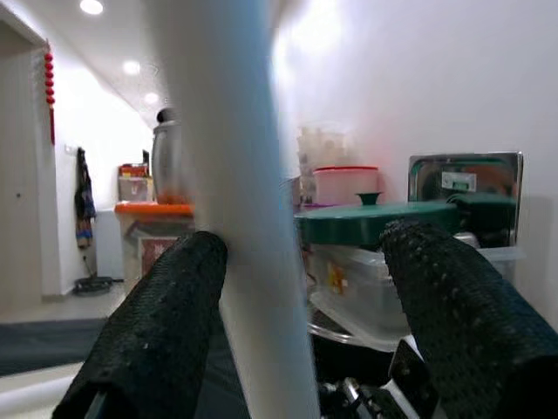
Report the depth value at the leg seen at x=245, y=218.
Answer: 9.7cm
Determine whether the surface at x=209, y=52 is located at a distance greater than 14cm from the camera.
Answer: No
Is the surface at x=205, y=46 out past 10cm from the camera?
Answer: No
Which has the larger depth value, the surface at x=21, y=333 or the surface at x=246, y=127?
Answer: The surface at x=21, y=333
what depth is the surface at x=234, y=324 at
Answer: 11.0cm
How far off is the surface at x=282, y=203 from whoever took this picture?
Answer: 10.1cm
